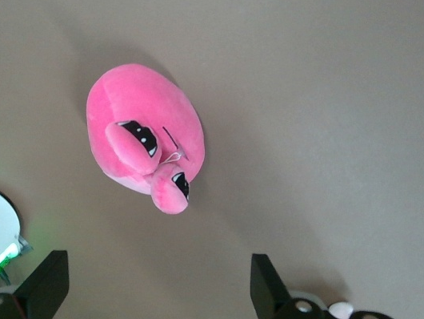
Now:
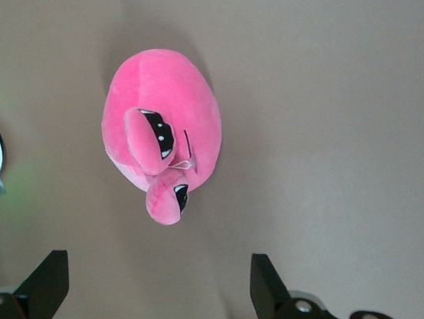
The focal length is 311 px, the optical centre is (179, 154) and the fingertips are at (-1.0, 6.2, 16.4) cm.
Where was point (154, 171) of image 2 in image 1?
[148, 169]
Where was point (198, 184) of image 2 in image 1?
[195, 171]
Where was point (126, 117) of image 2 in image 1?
[107, 133]
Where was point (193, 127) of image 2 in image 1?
[169, 122]
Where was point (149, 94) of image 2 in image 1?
[121, 108]
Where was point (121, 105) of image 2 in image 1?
[101, 127]
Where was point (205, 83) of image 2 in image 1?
[166, 81]
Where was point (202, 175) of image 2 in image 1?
[195, 160]
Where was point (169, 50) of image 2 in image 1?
[125, 65]
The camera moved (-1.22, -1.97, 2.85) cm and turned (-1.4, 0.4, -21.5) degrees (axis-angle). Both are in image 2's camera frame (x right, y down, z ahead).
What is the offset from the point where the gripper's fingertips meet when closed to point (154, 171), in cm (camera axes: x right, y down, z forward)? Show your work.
In image 1: (148, 169)
Lens distortion: small
With the camera's turn undone = (148, 169) rotated by (1.4, -0.4, 21.5) degrees = (144, 149)
Parallax in y = 149 - 171 = -22 px
Pixels from centre = 149 - 154 = -5 px
Depth = (focal length * move down - pixels from centre * move ahead) / parallax = (311 * (-1.97) - (-5) * 2.85) / (-22) = (-612.67 - (-14.25)) / (-22) = -598.42 / (-22) = 27.2 cm
Right of the camera = (x - centre x) * depth / focal length = (154 - 179) * 27.2 / 311 = -2.2 cm
Down from the camera = (y - centre y) * depth / focal length = (171 - 154) * 27.2 / 311 = 1.5 cm
From the fingertips = (right, down, depth) - fingertips = (-2.2, 1.5, 27.2) - (-1.0, 6.2, 16.4) = (-1.2, -4.7, 10.8) cm
Between the fingers? no
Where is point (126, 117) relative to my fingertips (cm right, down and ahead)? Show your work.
In image 1: (107, 133)
Lens distortion: small
With the camera's turn undone = (107, 133) rotated by (1.4, -0.4, 21.5) degrees = (119, 100)
Parallax in y = 100 - 117 = -17 px
Pixels from centre = 100 - 154 = -54 px
Depth = (focal length * move down - pixels from centre * move ahead) / parallax = (311 * (-1.97) - (-54) * 2.85) / (-17) = (-612.67 - (-153.9)) / (-17) = -458.77 / (-17) = 27.0 cm
Right of the camera = (x - centre x) * depth / focal length = (126 - 179) * 27.0 / 311 = -4.6 cm
Down from the camera = (y - centre y) * depth / focal length = (117 - 154) * 27.0 / 311 = -3.2 cm
From the fingertips = (right, down, depth) - fingertips = (-4.6, -3.2, 27.0) - (-1.0, 6.2, 16.4) = (-3.6, -9.4, 10.6) cm
Between the fingers? no
